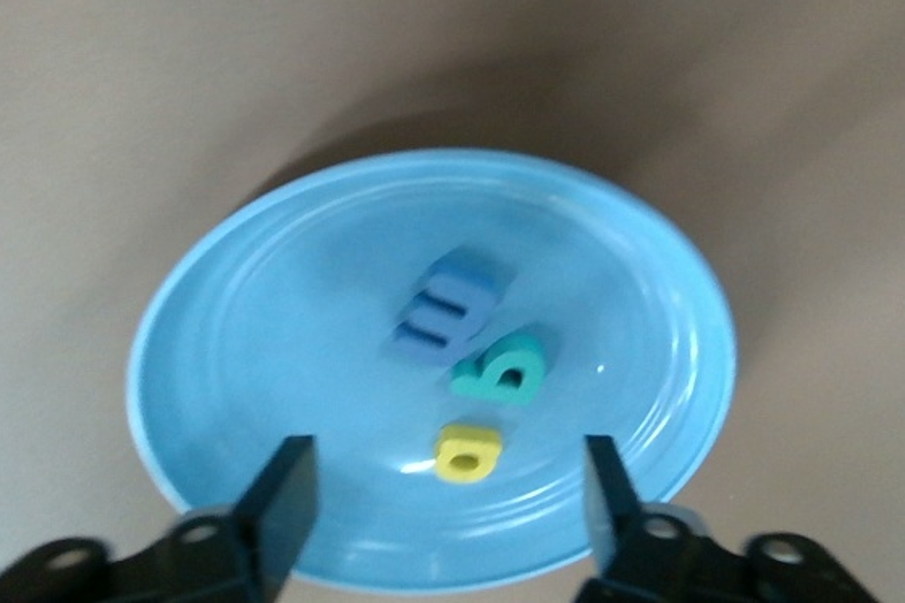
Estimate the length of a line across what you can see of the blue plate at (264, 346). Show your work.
True size ≈ 19.1 cm
Edge pixels: (129, 384), (734, 358)
Apparent size = sqrt((734 - 129)^2 + (384 - 358)^2) = 606 px
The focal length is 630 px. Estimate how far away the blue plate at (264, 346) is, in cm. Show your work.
Distance from the camera = focal length * true size / apparent size = 630 * 19.1 / 606 = 19.9 cm
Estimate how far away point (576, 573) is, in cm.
30.3
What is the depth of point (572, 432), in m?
0.242
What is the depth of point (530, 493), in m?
0.255
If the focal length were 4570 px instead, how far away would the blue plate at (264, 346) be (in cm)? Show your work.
Distance from the camera = focal length * true size / apparent size = 4570 * 19.1 / 606 = 144.0 cm
